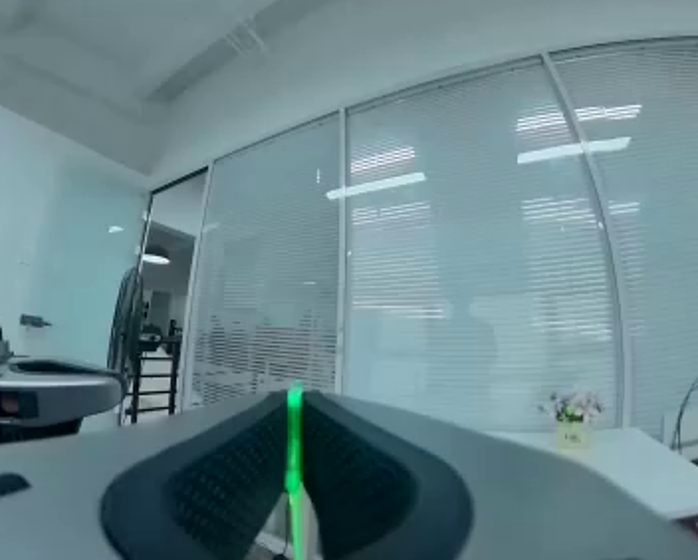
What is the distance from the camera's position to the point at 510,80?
1174 mm

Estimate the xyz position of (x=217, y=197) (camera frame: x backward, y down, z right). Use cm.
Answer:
(-177.9, -53.7, -85.4)

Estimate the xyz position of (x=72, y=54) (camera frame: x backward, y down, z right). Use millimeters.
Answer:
(-1472, -1946, -2322)

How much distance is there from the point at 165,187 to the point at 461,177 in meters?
2.26

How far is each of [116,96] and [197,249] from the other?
1831 mm

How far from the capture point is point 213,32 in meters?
1.71

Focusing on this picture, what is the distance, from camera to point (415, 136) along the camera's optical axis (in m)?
1.33

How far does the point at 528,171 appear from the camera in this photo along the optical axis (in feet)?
3.62

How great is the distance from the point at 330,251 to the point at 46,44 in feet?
9.83

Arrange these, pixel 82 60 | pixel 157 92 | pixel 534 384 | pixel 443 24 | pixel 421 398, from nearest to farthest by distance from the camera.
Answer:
pixel 534 384
pixel 421 398
pixel 443 24
pixel 82 60
pixel 157 92

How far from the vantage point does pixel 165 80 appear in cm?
202.5

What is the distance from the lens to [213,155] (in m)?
1.89

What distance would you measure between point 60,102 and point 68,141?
385 mm

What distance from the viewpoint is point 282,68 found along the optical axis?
1770 mm

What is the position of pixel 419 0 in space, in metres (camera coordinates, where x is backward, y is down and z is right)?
(-1.411, -1.674, 0.512)

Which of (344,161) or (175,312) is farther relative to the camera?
(175,312)

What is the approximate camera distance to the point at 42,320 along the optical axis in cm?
140.4

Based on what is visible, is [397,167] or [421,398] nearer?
[421,398]

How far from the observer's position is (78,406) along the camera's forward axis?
15.3 cm

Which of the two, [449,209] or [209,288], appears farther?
[209,288]

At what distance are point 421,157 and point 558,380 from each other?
1.04 m

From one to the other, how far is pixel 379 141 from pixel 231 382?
4.779 ft

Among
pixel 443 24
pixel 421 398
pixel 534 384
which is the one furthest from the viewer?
pixel 443 24
